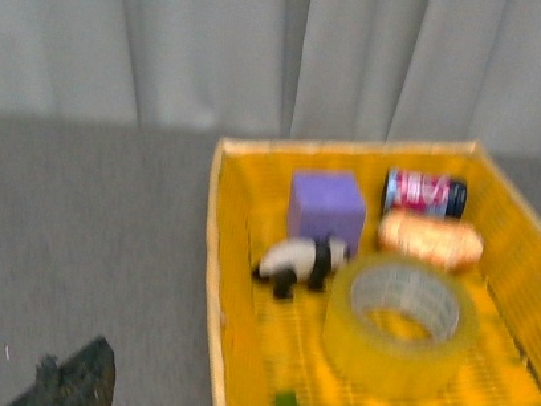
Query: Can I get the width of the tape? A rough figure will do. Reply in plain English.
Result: I'd estimate 0.11 m.
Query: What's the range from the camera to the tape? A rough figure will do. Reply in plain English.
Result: 0.37 m or so.
